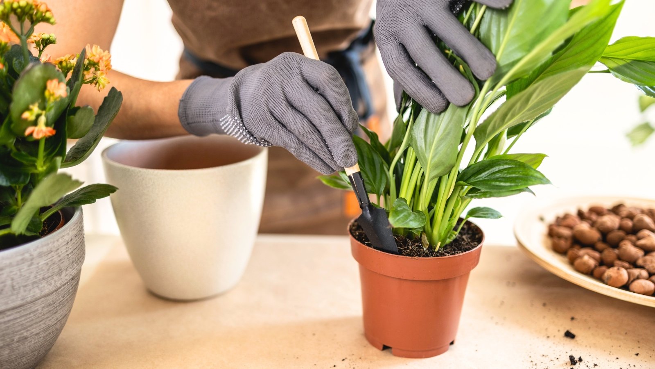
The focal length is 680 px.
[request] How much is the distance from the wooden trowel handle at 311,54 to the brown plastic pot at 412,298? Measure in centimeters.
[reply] 23.8 centimeters
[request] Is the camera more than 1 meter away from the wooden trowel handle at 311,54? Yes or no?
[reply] no
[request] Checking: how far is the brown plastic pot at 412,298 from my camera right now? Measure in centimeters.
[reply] 60.7 centimeters
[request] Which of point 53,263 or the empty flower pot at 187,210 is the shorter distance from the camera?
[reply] point 53,263
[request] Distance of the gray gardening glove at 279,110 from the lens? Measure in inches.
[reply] 24.9 inches
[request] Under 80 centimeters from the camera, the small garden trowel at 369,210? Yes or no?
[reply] yes
